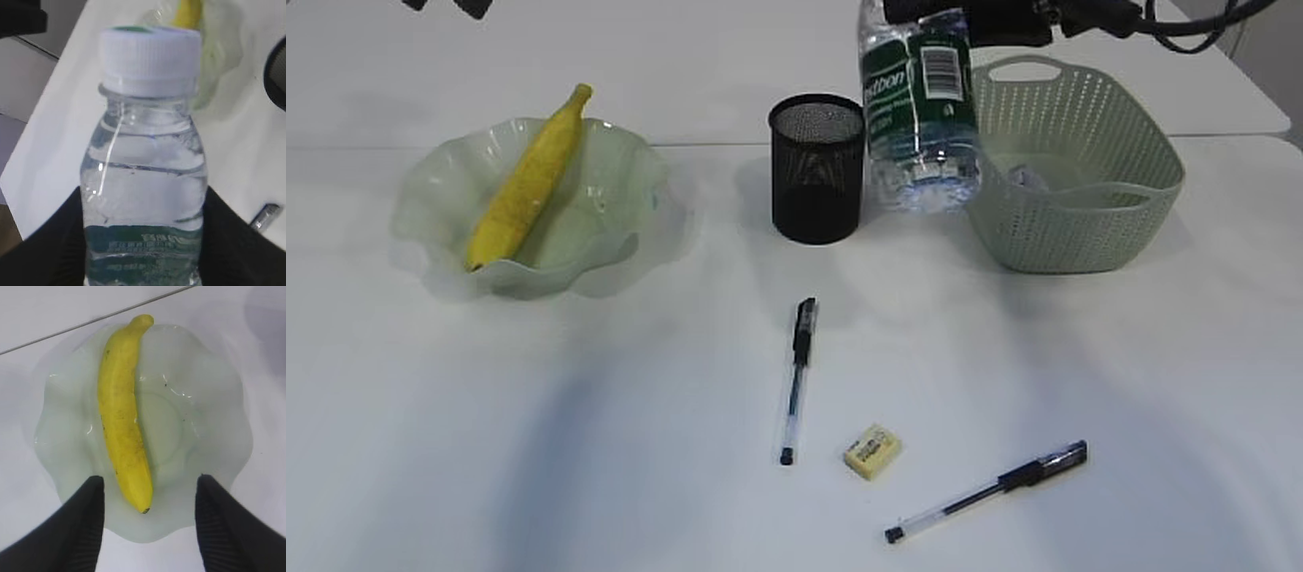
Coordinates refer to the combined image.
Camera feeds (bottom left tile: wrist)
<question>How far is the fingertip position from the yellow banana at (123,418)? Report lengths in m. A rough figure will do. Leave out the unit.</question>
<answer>0.19</answer>
